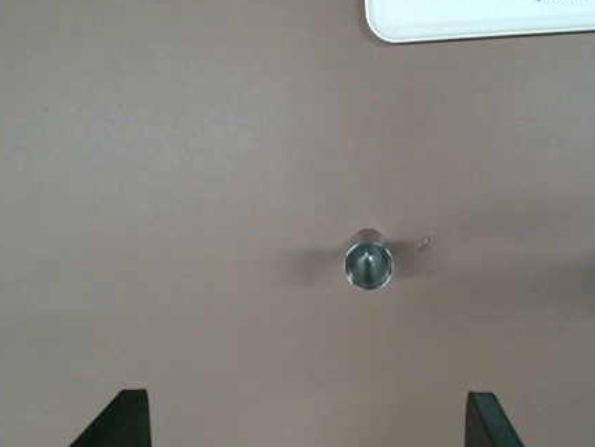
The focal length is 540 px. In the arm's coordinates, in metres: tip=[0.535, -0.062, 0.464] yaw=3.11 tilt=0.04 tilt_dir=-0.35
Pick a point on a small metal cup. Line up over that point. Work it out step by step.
Small metal cup: pixel (366, 263)
Spot straight below the gripper: (346, 257)
Gap right in the picture ≈ 0.019 m
Gap up in the picture ≈ -0.005 m
Picture right, in the arm's axes = (cos(yaw), sin(yaw)) = (cos(3.11), sin(3.11)) = (-1.000, 0.032)
Picture up, in the arm's axes = (-sin(yaw), cos(yaw)) = (-0.032, -1.000)
Move = gap right · picture right + gap up · picture up = 0.019 · (-1.000, 0.032) + (-0.005) · (-0.032, -1.000) = (-0.019, 0.006) m
New position = tip + move = (0.535, -0.062) + (-0.019, 0.006) = (0.516, -0.056) m
Length of the move = √((-0.019)² + 0.006²) = 0.01992 m
Already lined up (within 0.02 m)? 0.01992 < 0.02, so yes
